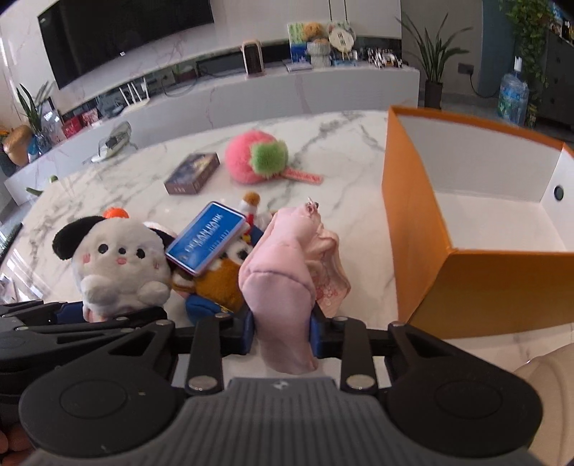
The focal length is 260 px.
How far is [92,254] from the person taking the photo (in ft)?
0.45

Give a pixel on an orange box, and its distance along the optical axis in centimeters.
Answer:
(412, 215), 19.1 centimeters

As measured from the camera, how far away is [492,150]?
249mm

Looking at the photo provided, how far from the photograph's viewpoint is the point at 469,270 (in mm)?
123

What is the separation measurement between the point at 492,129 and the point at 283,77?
132.6 centimetres

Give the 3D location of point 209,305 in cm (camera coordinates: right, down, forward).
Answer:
(-4.9, 4.3, 17.1)

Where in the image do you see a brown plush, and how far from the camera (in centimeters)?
(219,283), 17.5 centimeters

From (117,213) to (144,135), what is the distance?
4.658ft

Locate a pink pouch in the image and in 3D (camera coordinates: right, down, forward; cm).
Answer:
(280, 272), at (-0.1, 1.3, 10.9)

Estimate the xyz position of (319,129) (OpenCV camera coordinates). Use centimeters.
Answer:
(6.9, -21.2, 48.0)

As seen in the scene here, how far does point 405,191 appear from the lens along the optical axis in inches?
8.39

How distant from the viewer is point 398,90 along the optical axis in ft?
4.43

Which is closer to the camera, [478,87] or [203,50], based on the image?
[203,50]

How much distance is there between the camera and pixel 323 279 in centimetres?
14.9

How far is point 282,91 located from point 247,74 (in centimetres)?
22.3

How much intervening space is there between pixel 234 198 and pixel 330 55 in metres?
1.46

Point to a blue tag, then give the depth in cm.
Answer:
[204, 240], 19.2 cm

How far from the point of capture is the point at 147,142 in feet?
4.82

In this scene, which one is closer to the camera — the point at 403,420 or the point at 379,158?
the point at 403,420

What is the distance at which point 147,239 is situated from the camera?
173 millimetres

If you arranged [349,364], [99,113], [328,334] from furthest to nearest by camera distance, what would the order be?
[99,113] → [328,334] → [349,364]
